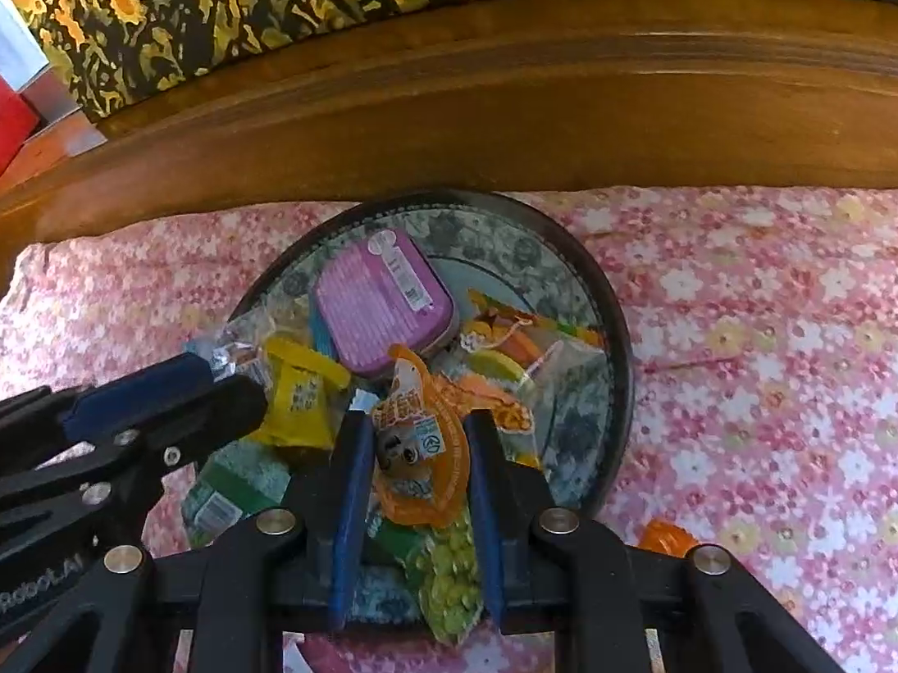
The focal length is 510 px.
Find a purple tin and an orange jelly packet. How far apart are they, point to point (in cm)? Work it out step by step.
Purple tin: at (383, 299), depth ≈ 18.9 cm
Orange jelly packet: at (423, 451), depth ≈ 11.4 cm
Gap in the image plane ≈ 3.8 cm
Depth gap = 18.9 − 11.4 = 7.5 cm
Total distance = √(gap in the image plane² + depth gap²) = √(3.8² + 7.5²) = 8.4 cm
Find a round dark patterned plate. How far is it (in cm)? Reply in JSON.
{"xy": [612, 369], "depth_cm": 14.8}
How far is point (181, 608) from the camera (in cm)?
6.1
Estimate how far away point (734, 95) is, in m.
0.14
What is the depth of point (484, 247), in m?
0.20
